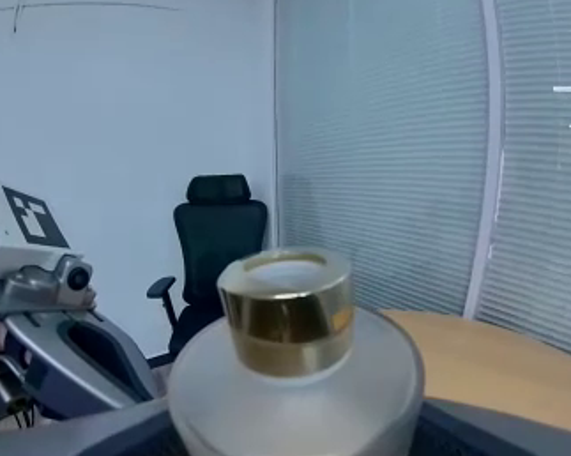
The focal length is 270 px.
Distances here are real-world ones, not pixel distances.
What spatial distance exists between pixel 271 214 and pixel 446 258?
0.988m

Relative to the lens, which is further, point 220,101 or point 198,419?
point 220,101

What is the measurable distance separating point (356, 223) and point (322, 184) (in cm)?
25.4

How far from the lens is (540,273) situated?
0.533 m

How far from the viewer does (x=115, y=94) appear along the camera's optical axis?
48.54 inches

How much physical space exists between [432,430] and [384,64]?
1.091 m

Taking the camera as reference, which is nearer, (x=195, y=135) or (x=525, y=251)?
(x=525, y=251)

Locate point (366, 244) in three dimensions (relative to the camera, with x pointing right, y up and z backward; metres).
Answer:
(0.325, -0.064, -1.036)

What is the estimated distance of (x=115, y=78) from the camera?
1.220 metres

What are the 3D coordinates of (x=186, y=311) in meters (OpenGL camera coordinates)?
(-0.558, -0.458, -1.400)

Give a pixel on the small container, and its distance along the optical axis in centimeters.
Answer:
(296,398), 5.7 centimeters

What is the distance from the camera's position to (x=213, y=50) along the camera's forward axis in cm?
142.9

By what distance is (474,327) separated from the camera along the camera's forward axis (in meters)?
0.605

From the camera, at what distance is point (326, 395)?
0.189 ft

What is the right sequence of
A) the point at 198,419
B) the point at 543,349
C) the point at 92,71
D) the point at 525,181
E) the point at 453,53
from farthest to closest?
the point at 92,71 → the point at 453,53 → the point at 525,181 → the point at 543,349 → the point at 198,419

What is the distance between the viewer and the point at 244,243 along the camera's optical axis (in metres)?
1.491

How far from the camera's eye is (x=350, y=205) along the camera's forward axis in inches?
42.68

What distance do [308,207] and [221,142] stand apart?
2.194ft
